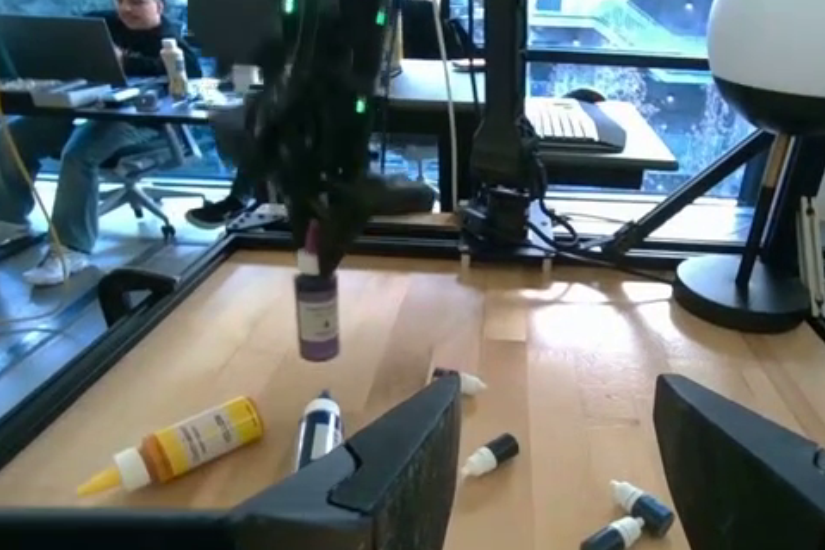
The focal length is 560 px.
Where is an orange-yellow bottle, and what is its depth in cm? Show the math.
Position in the image: (224, 428)
Edges: (159, 432), (178, 476)
Size in the image = sqrt((178 - 159)^2 + (476 - 432)^2) = 48 px
Physical size: about 3.4 cm
Distance = focal length * physical size / size in the image = 560 * 3.4 / 48 = 39.7 cm
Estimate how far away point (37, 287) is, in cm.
256.6
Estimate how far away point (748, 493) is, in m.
0.073
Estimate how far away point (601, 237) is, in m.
0.779
